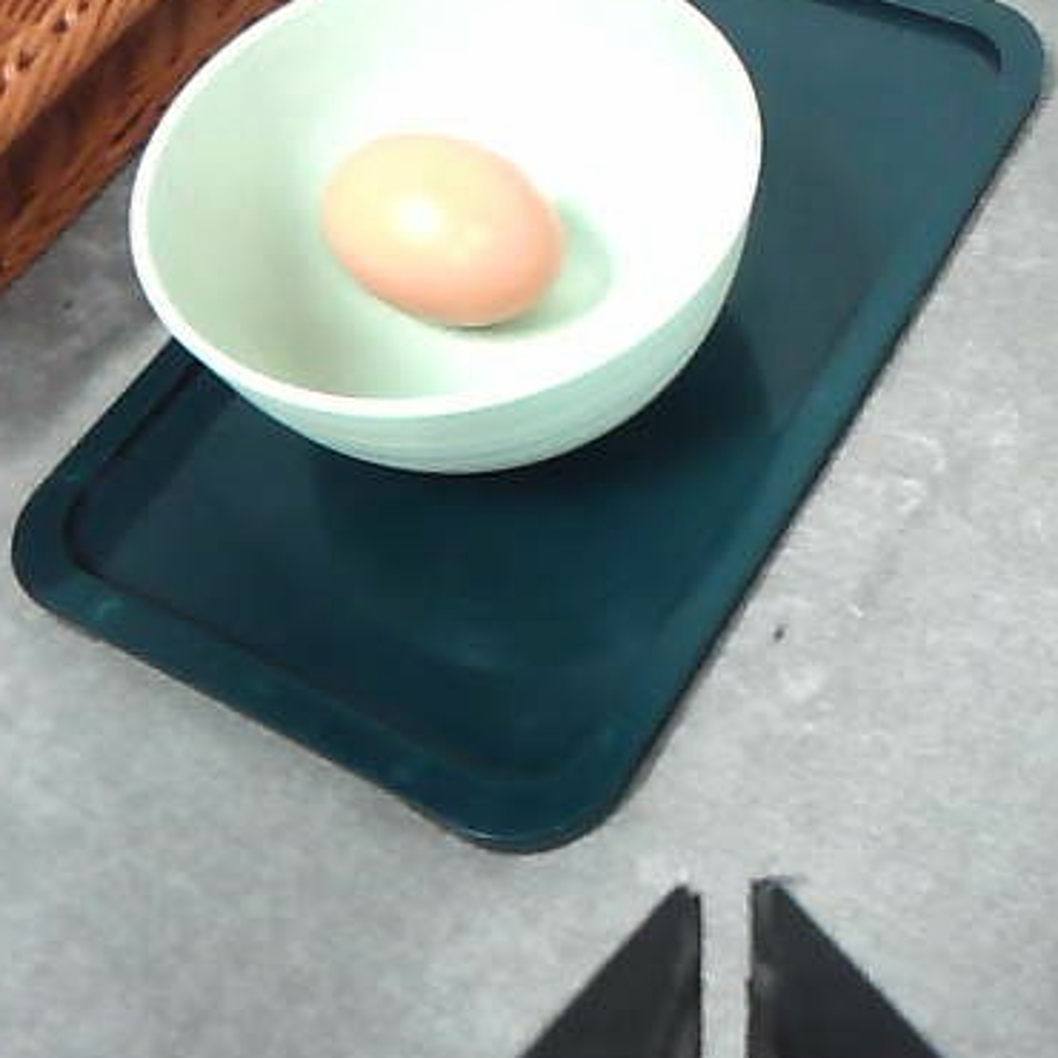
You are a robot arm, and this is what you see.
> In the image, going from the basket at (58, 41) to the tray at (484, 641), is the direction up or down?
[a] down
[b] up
a
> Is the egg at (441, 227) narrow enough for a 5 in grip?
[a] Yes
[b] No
a
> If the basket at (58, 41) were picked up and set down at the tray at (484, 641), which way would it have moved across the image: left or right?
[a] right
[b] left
a
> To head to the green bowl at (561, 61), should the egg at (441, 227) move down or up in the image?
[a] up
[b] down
a
